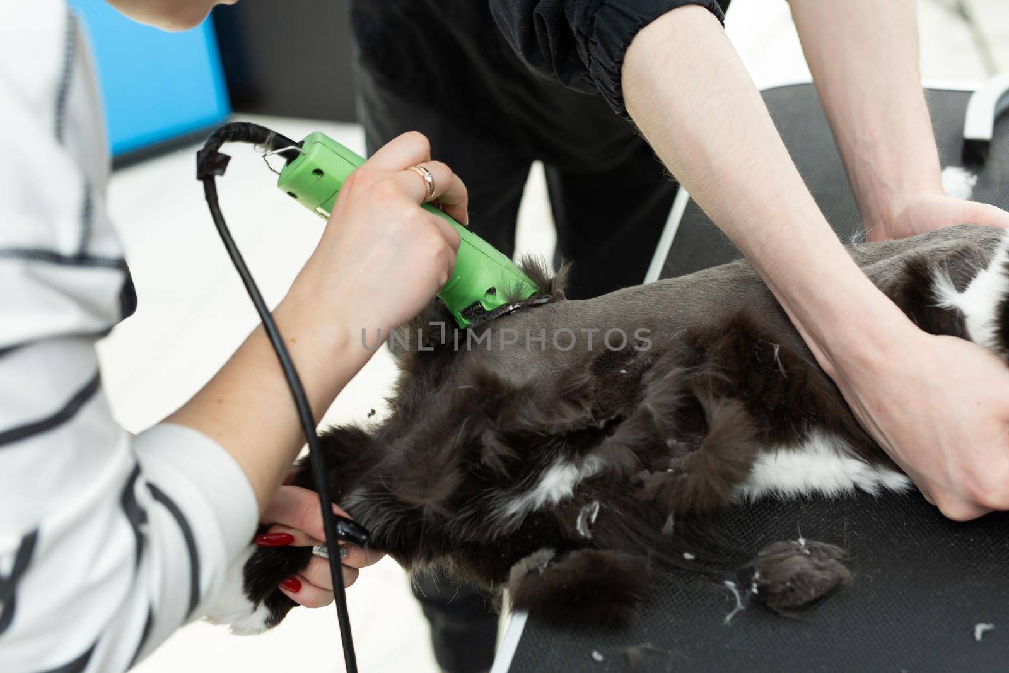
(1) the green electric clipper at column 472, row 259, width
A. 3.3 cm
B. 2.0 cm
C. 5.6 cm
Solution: C. 5.6 cm
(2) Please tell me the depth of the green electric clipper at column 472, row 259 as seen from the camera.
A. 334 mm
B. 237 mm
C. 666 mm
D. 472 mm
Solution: C. 666 mm
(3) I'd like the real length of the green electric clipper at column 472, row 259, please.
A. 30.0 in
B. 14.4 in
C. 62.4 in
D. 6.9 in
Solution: D. 6.9 in
